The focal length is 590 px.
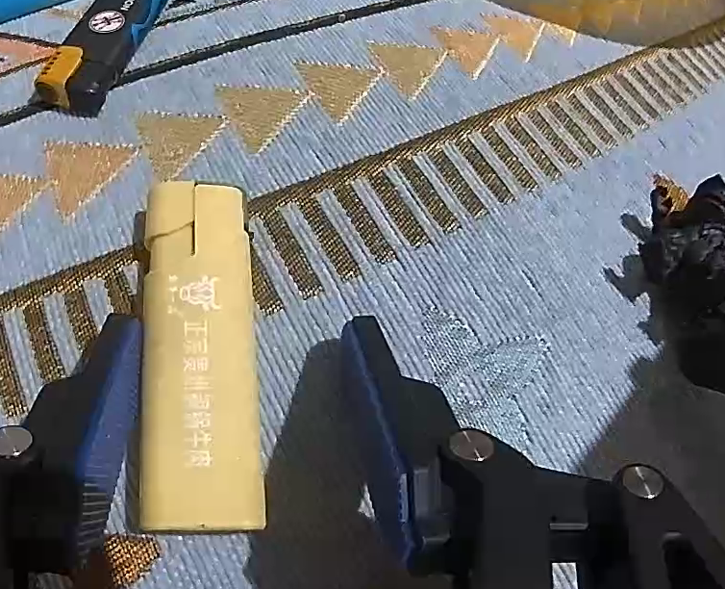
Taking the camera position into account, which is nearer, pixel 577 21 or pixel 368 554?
pixel 368 554

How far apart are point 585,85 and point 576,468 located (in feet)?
0.440

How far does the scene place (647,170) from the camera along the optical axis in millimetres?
181

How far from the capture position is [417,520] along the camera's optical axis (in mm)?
78

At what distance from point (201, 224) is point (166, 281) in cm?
1.6

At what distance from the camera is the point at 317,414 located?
0.127m

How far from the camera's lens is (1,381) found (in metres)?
0.114

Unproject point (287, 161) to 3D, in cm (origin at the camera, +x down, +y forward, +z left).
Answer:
(-3.6, 15.6, 2.0)

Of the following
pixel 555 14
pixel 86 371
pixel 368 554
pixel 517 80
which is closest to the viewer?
pixel 86 371

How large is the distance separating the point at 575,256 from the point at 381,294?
0.059 meters

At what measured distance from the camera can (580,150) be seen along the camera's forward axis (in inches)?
7.06

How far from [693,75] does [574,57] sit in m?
0.065

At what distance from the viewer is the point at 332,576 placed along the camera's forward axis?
0.112 meters

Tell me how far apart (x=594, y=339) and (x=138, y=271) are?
4.60 inches

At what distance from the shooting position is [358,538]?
117 millimetres

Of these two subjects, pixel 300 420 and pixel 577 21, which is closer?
pixel 300 420

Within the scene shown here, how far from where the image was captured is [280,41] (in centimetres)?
17.7

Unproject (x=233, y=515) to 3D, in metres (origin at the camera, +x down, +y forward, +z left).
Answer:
(0.043, 0.107, 0.023)

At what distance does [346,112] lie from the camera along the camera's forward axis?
16.8 centimetres

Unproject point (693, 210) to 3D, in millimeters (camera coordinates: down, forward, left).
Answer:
(-19, 157, -101)

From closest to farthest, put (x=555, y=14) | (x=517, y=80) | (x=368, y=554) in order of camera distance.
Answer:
(x=368, y=554) → (x=517, y=80) → (x=555, y=14)

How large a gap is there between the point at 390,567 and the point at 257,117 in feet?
0.402

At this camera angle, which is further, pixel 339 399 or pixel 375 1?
pixel 375 1
